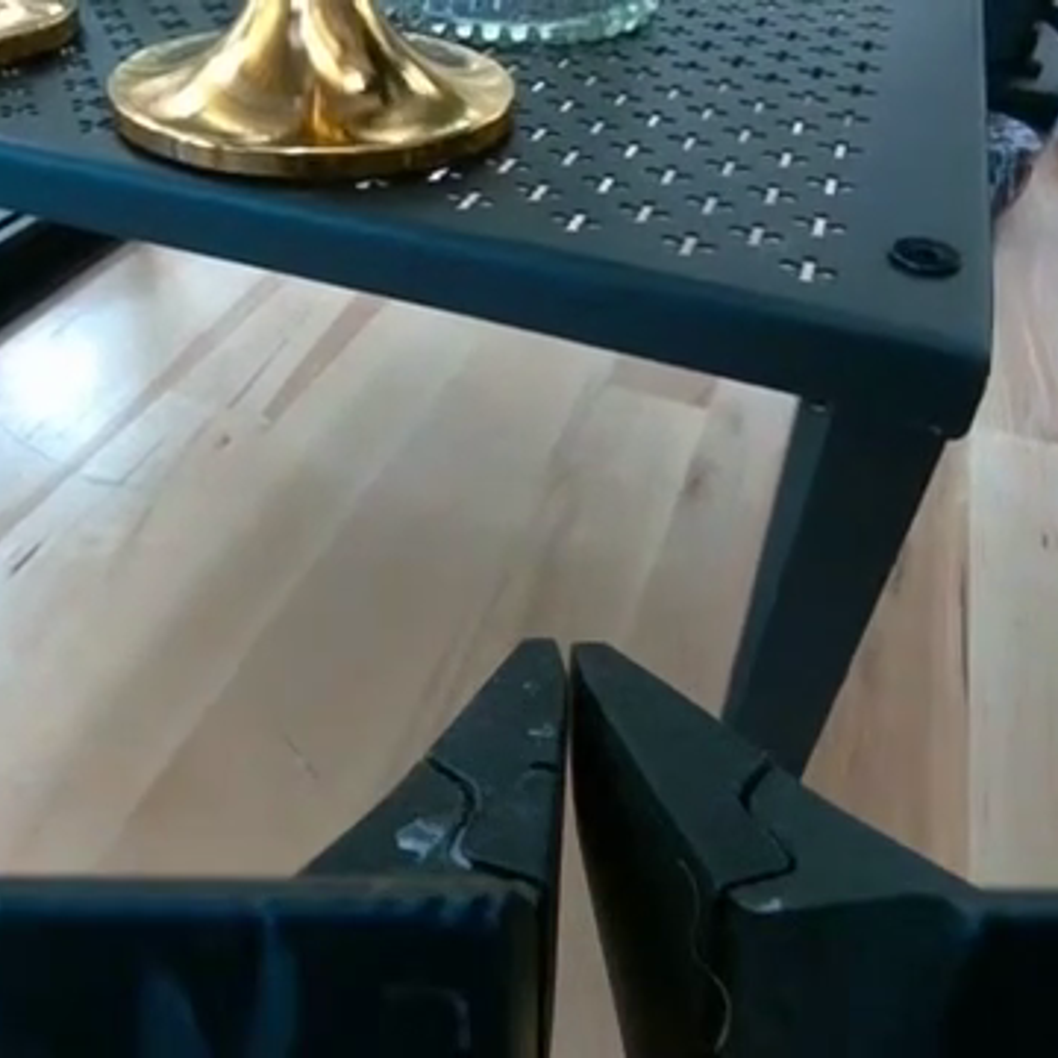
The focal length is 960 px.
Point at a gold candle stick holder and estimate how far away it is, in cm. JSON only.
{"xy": [301, 98], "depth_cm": 13.6}
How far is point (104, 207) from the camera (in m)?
0.143
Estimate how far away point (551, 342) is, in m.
0.359
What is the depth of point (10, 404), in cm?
31.8
